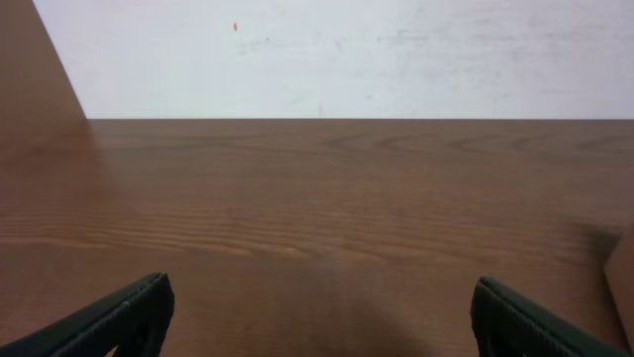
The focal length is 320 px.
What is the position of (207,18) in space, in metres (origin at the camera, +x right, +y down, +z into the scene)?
(-0.179, -0.256, 0.510)

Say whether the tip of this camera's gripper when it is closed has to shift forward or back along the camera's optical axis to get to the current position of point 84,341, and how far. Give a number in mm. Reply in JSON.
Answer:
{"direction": "back", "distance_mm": 32}

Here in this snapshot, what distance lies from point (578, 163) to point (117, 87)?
2.537ft

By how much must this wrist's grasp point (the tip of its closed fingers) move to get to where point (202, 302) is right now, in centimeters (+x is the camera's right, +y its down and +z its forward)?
(-10.3, 7.6, 18.8)

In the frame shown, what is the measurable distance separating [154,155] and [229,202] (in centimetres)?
19.9

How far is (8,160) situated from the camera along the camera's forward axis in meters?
0.510

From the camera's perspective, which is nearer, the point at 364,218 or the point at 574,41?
the point at 364,218

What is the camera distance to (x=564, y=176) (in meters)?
0.429

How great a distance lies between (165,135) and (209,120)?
84mm

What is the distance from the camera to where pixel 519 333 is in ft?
0.236

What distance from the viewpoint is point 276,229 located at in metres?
0.359

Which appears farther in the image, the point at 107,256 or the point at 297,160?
the point at 297,160

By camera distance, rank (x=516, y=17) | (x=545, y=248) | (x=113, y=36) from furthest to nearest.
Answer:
(x=113, y=36)
(x=516, y=17)
(x=545, y=248)

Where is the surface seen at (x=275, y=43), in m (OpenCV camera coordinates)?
(-0.071, -0.220, 0.521)

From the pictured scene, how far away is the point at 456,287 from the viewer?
0.289 m

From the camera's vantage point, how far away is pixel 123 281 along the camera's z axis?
0.305m

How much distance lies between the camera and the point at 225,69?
0.554m

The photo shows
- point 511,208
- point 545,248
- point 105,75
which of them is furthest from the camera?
point 105,75

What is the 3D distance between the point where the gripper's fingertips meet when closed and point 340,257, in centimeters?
23.3

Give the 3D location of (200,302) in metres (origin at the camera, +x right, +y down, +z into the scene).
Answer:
(-0.105, 0.110, 0.283)

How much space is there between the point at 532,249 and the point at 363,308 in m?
0.190

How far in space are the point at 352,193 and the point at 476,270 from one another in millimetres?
167

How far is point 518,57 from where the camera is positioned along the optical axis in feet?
1.656

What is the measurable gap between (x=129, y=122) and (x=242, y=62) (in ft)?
0.895

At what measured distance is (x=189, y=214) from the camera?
386mm

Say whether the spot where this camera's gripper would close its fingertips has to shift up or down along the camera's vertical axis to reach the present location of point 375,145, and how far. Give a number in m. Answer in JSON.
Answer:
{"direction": "up", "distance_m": 0.087}

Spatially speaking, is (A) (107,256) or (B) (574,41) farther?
(B) (574,41)
